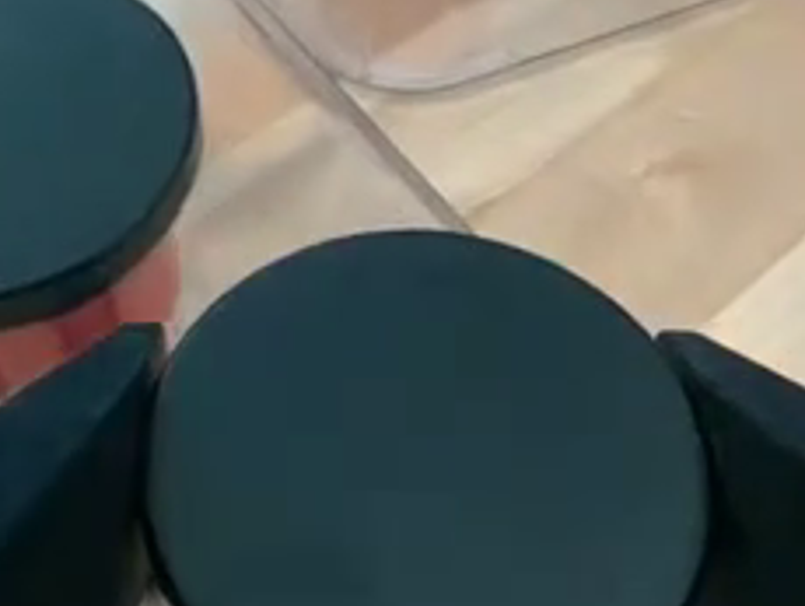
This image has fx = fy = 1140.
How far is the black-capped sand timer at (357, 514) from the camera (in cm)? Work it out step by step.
Real size ~ 4.3 cm
Edges: (148, 514), (708, 514)
Size in the image = 708 - 148 = 560 px
Depth = focal length * real size / size in the image = 1140 * 4.3 / 560 = 8.8 cm
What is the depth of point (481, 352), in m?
0.096
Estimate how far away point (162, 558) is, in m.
0.086
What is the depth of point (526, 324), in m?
0.098
